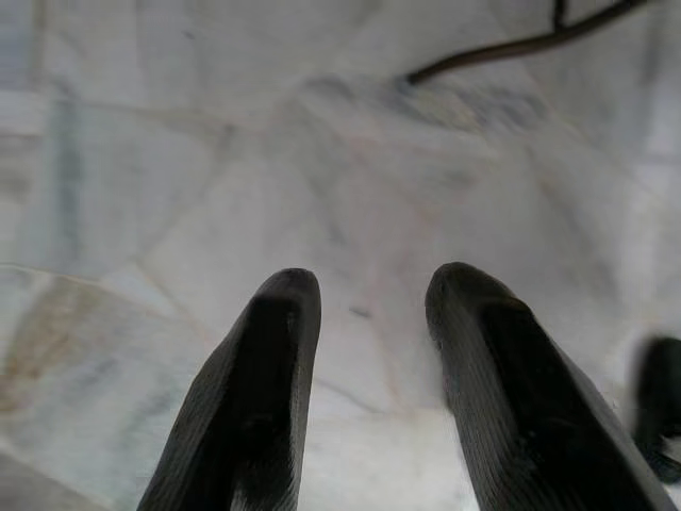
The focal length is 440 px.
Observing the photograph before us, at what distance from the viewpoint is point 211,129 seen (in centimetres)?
82.2

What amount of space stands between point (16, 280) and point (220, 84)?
1.808 ft

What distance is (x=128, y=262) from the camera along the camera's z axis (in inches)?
32.11

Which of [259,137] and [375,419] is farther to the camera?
[259,137]

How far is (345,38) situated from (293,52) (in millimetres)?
102

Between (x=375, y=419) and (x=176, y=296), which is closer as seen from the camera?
(x=375, y=419)

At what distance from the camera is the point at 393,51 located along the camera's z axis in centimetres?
80.6

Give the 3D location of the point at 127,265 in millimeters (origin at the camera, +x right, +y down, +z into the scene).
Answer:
(-410, 21, 815)

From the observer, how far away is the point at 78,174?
84.6 cm

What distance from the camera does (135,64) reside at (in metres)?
0.848

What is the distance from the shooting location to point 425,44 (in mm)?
802

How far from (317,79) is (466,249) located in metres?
0.423

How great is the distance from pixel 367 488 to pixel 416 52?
0.750 m

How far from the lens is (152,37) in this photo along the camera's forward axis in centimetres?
84.9

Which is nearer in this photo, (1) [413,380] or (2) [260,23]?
(1) [413,380]

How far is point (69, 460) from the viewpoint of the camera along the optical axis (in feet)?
2.559

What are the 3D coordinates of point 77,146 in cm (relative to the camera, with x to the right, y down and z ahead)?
(-52.7, -21.3, 84.9)

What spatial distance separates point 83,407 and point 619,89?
3.681 ft

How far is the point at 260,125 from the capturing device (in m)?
0.812

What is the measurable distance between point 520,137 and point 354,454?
0.580m

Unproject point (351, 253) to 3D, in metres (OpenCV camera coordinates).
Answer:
(0.012, -0.001, 0.708)
